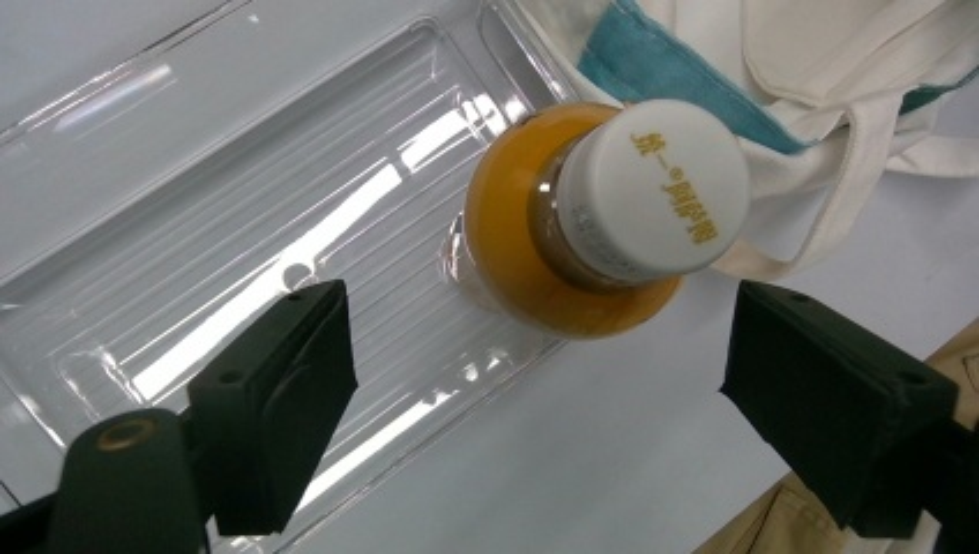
Input: Which is closer to the camera if you compare the white cap located at (654, 192) and the bag located at (825, 75)?
Output: the white cap
Input: Could a parallel gripper set to 2 cm close around the white cap located at (654, 192)? True or false?
Output: false
Input: How far from the camera would you say the orange bottle located at (610, 197) is? A rough figure will do.
Output: approx. 8 cm
